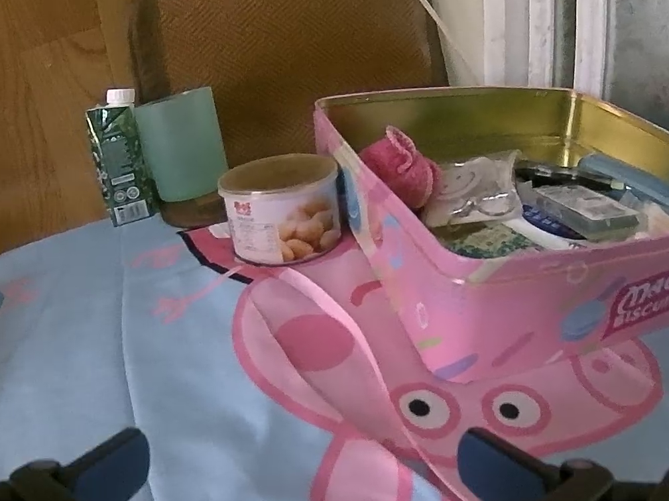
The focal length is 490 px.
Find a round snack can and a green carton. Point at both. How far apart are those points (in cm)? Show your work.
Round snack can: pixel (282, 211), depth ≈ 30.3 cm
Green carton: pixel (119, 161), depth ≈ 42.1 cm
Offset across the image ≈ 18.0 cm
Depth offset = 42.1 − 30.3 = 11.8 cm
Straight-line distance = √(offset across the image² + depth offset²) = √(18.0² + 11.8²) = 21.5 cm
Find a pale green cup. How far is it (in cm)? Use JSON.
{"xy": [182, 144], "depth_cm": 42.7}
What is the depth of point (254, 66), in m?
0.47
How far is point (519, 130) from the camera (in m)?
0.47
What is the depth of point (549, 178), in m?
0.34
